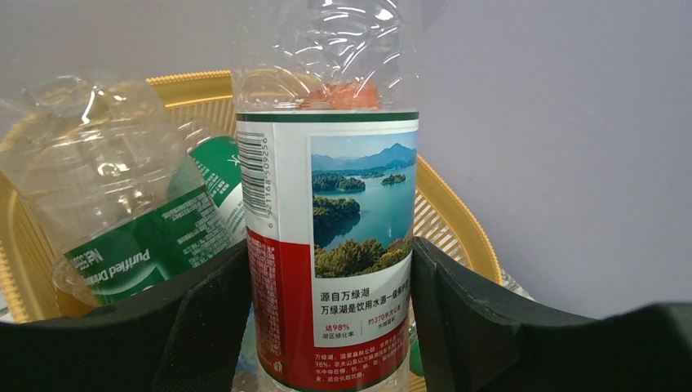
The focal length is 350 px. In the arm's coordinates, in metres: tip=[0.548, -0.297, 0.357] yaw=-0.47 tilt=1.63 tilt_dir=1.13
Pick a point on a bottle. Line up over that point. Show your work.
Bottle: at (318, 242)
Spot straight below the gripper: (331, 244)
Error right in the picture ≈ -0.017 m
Error up in the picture ≈ -0.028 m
Picture right, in the arm's axes = (cos(yaw), sin(yaw)) = (cos(-0.47), sin(-0.47)) = (0.892, -0.453)
Picture up, in the arm's axes = (-sin(yaw), cos(yaw)) = (0.453, 0.892)
Move = error right × picture right + error up × picture up = -0.017 × (0.892, -0.453) + (-0.028) × (0.453, 0.892) = (-0.028, -0.017) m
Target = tip + move = (0.548, -0.297) + (-0.028, -0.017) = (0.520, -0.314) m
Distance to move = √((-0.028)² + (-0.017)²) = 0.033 m
Lined up before the move (within 0.02 m)? 0.033 ≥ 0.02, so no
